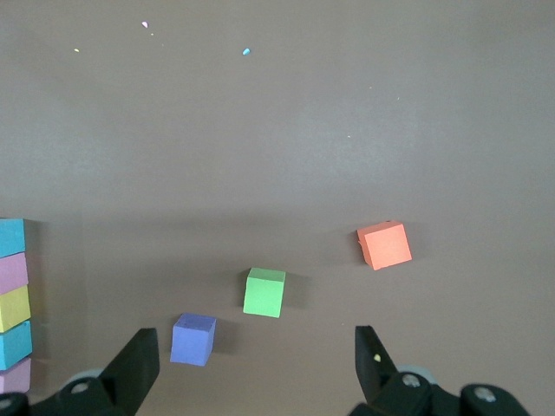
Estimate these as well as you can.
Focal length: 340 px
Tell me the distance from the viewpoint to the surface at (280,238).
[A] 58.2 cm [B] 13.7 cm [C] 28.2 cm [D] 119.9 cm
A
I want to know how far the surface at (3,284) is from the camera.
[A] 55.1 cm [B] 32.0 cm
A
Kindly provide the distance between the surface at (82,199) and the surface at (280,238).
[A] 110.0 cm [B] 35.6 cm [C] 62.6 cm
B
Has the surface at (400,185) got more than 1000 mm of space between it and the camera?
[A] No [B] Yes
A
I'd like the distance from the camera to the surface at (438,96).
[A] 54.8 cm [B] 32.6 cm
A
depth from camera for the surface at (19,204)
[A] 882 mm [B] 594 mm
B
